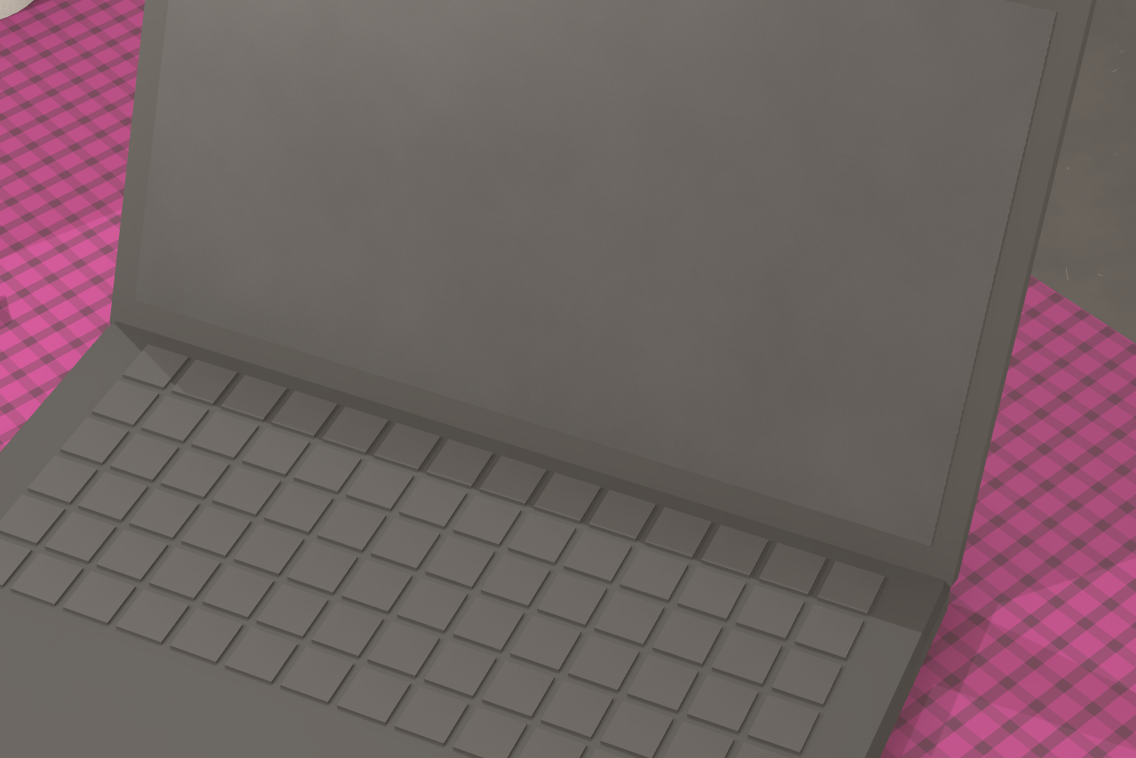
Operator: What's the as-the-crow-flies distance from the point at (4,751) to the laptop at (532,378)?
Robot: 201 mm
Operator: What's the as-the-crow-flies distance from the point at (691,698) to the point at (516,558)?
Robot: 76 mm
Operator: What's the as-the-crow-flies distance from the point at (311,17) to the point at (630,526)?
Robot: 191 mm
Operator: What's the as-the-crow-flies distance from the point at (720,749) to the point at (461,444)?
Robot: 147 mm
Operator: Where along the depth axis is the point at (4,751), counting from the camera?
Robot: It's about 719 mm away.
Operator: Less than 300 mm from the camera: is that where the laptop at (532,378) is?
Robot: nope
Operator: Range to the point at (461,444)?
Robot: About 803 mm.
